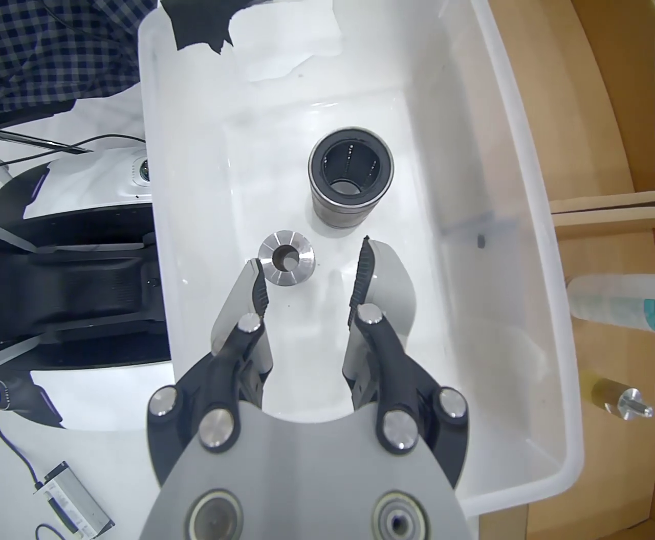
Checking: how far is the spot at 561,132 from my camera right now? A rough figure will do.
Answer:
The camera is 20 centimetres from the spot at 561,132.
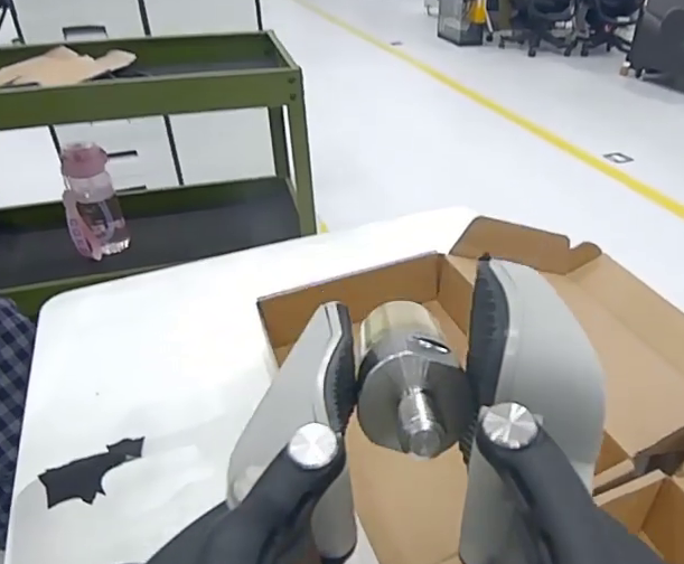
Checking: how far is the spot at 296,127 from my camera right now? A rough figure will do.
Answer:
The camera is 89 centimetres from the spot at 296,127.
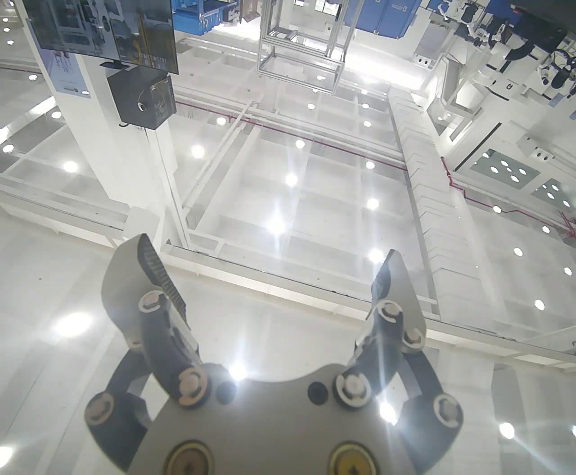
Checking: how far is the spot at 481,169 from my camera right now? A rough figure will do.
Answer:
The camera is 479 centimetres from the spot at 481,169.
